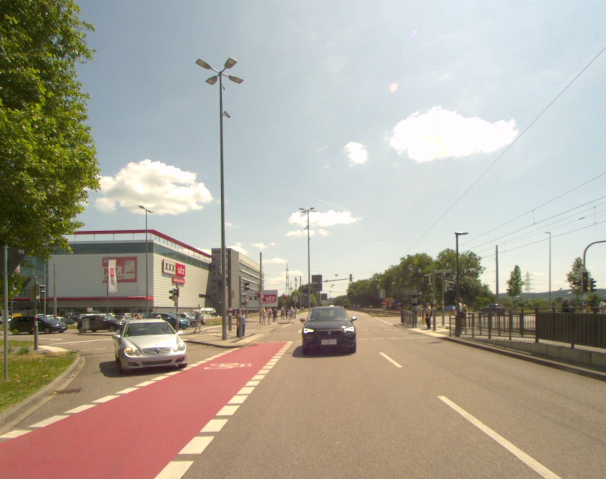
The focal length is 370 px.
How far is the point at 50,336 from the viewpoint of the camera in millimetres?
28437

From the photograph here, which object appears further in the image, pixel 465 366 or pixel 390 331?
pixel 390 331

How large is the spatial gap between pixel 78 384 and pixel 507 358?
11.4 m

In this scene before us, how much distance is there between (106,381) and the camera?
897 centimetres

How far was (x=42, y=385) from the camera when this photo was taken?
800cm

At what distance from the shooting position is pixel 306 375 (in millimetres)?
8799

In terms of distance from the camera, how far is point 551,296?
5306 centimetres

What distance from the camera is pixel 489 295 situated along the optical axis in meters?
78.0

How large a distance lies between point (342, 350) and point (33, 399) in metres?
9.82

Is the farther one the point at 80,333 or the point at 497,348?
the point at 80,333

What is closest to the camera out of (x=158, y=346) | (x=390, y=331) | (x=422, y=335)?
(x=158, y=346)

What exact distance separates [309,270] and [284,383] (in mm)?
39053

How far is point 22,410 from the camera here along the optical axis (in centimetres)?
589

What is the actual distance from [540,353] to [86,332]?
108 feet

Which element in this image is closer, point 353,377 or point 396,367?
point 353,377

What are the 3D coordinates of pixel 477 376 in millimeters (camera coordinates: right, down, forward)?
(4032, 3119, 7912)

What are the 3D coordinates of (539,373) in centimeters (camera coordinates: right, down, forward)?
(554, 310, 798)

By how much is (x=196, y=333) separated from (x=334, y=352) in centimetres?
1592

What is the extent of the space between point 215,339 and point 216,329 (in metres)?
9.27

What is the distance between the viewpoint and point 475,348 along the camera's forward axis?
11.9 metres

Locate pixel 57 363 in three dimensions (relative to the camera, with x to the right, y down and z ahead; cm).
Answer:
(-794, 399, 1148)

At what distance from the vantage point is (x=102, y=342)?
22.3 meters

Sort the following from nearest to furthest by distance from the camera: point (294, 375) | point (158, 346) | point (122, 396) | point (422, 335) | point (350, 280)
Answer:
point (122, 396) < point (294, 375) < point (158, 346) < point (422, 335) < point (350, 280)
